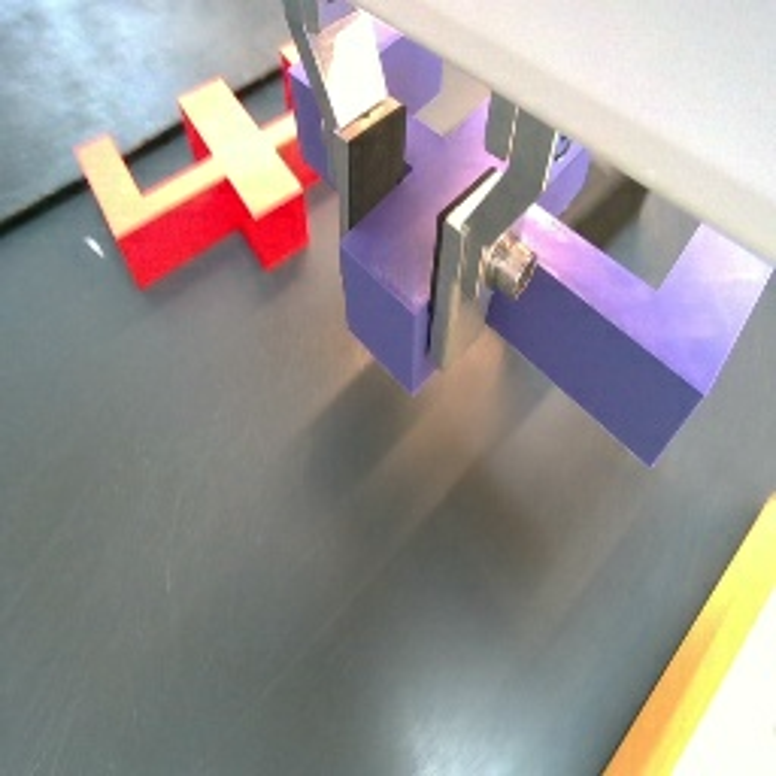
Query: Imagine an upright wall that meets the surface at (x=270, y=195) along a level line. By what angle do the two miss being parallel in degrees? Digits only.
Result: 88
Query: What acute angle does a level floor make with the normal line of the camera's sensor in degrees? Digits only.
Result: 57
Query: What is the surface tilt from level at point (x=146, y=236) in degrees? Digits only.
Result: 89
